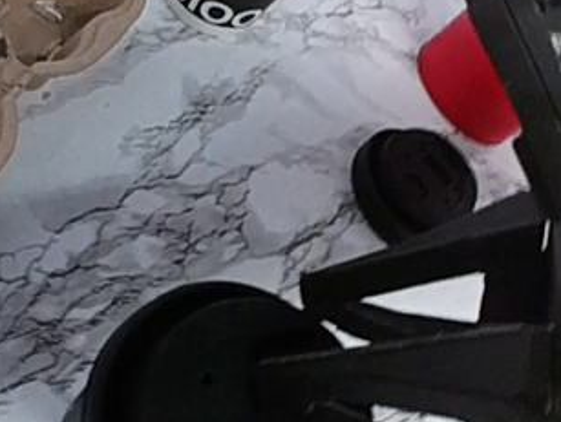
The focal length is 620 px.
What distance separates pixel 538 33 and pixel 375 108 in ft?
1.115

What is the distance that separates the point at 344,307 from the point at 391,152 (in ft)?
0.678

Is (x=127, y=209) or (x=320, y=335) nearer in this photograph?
(x=320, y=335)

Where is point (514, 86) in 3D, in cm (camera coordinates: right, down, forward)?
(3.9, -2.1, 9.7)

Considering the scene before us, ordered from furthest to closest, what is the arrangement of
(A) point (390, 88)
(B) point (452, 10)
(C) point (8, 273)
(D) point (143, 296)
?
(B) point (452, 10), (A) point (390, 88), (D) point (143, 296), (C) point (8, 273)

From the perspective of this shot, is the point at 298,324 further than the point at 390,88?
No

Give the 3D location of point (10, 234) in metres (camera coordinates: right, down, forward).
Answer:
(-0.124, 0.010, 0.265)

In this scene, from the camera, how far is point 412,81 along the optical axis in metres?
0.465

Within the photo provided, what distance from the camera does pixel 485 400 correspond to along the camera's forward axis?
11.5 centimetres

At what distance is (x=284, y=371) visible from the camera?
0.153 meters

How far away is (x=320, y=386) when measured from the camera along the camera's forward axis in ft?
0.483

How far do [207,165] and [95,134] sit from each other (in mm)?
64

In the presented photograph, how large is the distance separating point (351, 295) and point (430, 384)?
0.064 meters

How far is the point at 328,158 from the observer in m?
0.385

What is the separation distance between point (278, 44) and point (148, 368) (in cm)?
30.2

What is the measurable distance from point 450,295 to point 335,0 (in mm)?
240

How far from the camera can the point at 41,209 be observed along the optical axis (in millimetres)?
278

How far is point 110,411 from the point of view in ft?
0.479

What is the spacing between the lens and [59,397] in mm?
246

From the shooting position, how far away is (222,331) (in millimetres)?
162

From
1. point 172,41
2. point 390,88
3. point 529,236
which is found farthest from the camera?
point 390,88

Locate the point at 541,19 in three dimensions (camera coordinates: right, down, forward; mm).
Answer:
(42, -31, 90)

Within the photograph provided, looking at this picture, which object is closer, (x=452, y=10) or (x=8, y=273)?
(x=8, y=273)
